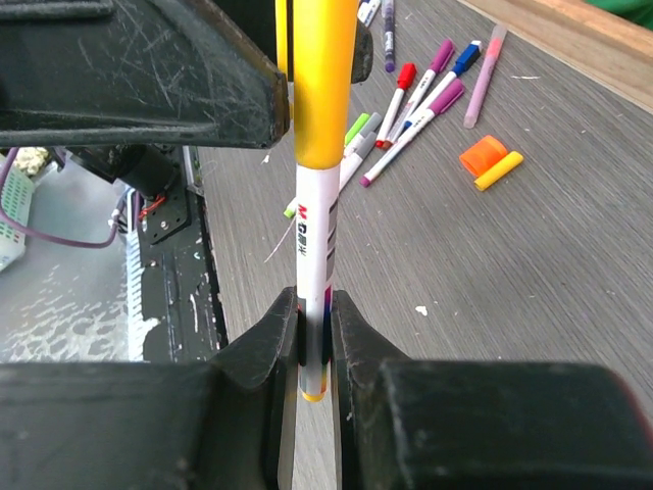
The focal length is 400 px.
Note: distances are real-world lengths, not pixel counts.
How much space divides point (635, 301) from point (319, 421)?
244mm

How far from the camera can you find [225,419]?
0.046 meters

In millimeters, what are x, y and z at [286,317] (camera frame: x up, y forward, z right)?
(-19, 111, -10)

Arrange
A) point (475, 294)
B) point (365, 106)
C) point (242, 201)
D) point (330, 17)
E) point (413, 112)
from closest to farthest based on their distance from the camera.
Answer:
point (330, 17)
point (475, 294)
point (413, 112)
point (365, 106)
point (242, 201)

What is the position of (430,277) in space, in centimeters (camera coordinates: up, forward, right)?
(-2.3, 33.6, 9.1)

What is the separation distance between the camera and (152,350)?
45.2 cm

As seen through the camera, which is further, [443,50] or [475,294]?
[443,50]

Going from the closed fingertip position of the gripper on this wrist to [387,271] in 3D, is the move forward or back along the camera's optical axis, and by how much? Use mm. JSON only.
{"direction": "forward", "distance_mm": 208}

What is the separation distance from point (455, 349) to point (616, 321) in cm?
10.6

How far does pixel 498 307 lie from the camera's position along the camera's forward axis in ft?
0.988

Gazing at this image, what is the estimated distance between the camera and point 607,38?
0.297 meters

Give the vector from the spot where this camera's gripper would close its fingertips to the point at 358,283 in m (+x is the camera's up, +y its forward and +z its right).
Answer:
(-0.013, 0.216, 0.036)

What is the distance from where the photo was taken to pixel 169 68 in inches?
2.88

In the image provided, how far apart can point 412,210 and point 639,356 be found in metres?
0.197

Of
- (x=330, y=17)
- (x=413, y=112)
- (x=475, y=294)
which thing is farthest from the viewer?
(x=413, y=112)

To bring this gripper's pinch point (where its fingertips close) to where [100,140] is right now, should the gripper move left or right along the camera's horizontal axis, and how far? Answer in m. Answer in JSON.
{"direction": "left", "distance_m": 0.043}

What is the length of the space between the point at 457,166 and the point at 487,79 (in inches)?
3.81

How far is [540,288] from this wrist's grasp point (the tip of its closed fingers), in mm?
218

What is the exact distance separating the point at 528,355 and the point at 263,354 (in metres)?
0.255

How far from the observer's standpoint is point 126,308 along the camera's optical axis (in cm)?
50.4

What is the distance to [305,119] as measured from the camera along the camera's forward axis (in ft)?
0.253

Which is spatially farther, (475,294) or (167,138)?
(475,294)

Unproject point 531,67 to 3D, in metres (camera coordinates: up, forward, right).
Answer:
(0.171, 0.372, 0.197)

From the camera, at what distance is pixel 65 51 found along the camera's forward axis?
0.256 ft

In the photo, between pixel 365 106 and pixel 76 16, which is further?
pixel 365 106

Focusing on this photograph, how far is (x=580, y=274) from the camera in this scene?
11.18 inches

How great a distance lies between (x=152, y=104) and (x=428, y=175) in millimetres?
331
